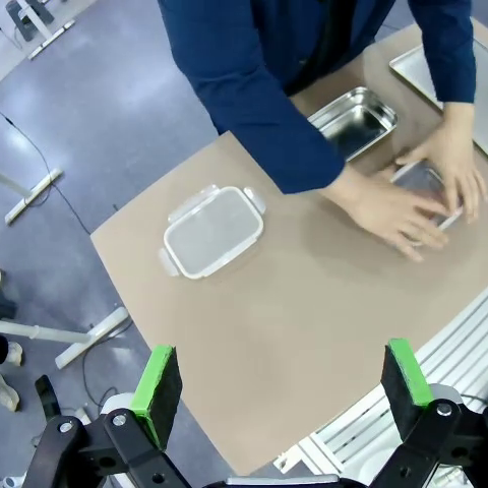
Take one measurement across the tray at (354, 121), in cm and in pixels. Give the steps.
Physical size ≈ 12.1 cm
Edges: (338, 97), (371, 144)
Apparent size = √((371 − 338)² + (144 − 97)²) = 57 px
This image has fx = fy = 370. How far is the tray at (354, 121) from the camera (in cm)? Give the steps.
Distance = focal length × physical size ÷ apparent size = 370 × 12.1 ÷ 57 = 78.5 cm
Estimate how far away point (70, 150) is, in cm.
194.1
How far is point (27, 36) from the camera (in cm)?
242.9
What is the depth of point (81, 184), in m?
1.863
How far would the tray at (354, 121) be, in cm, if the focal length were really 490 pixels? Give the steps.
Distance = focal length × physical size ÷ apparent size = 490 × 12.1 ÷ 57 = 104.0 cm
